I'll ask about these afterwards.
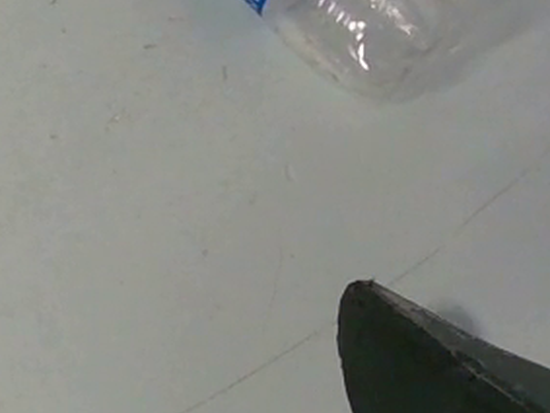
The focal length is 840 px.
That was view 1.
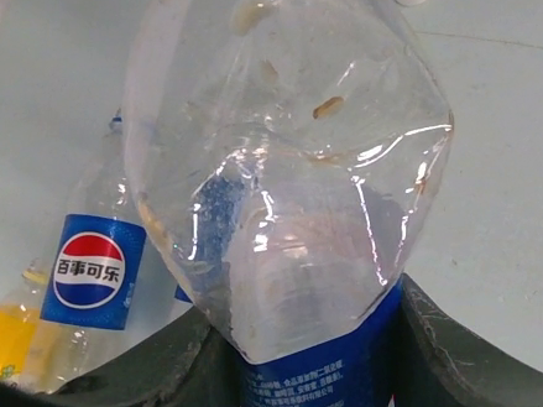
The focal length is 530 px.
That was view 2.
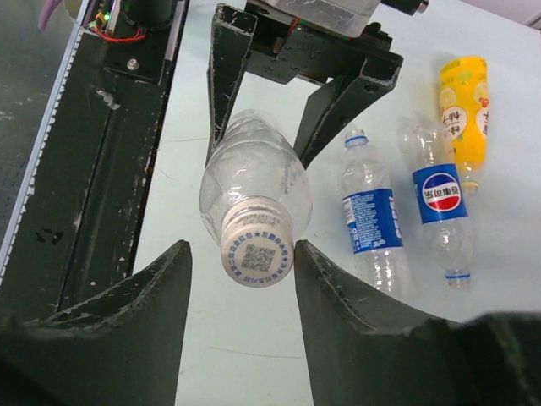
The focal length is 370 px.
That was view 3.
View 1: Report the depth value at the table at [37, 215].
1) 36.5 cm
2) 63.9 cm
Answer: 1
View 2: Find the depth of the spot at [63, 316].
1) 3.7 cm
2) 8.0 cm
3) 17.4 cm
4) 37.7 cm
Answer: 4
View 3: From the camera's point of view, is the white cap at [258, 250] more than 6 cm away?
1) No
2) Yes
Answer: 2
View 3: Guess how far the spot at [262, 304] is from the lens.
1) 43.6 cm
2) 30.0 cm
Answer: 1
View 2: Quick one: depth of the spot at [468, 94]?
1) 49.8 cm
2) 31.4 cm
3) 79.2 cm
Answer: 2
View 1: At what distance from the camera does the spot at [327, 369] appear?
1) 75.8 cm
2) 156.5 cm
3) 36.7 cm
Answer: 3
